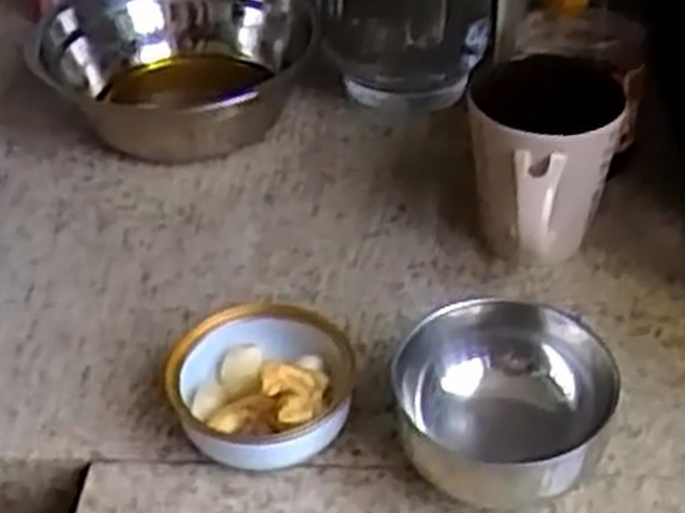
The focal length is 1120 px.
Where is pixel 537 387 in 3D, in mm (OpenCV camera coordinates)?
(104, 69, 589)

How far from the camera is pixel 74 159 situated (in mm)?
815

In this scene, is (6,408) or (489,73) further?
(489,73)

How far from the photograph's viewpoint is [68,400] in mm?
639

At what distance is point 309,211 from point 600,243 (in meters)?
0.20

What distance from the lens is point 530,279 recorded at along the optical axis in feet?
2.31

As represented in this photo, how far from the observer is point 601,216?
745 millimetres

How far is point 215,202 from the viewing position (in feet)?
2.55

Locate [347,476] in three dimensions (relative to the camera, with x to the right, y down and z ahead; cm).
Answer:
(0.3, 11.7, 59.1)

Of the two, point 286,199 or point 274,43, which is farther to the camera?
point 274,43

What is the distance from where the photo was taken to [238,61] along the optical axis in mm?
884

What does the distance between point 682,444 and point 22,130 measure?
51.8 centimetres

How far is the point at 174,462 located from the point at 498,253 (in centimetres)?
25.2

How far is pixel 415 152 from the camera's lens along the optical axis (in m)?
0.81

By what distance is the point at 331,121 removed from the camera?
855 mm

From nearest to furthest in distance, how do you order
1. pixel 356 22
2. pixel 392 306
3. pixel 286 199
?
pixel 392 306
pixel 286 199
pixel 356 22

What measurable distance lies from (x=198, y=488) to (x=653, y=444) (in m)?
0.24

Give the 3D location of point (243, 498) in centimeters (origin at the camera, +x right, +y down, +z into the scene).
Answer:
(-5.1, 12.5, 57.9)

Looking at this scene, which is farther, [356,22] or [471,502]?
[356,22]

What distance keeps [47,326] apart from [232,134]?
21.4cm

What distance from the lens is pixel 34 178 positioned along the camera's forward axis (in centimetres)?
80.8

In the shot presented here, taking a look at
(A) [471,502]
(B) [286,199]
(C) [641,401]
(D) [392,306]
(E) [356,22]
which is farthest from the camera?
(E) [356,22]

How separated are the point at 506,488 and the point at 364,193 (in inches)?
12.03
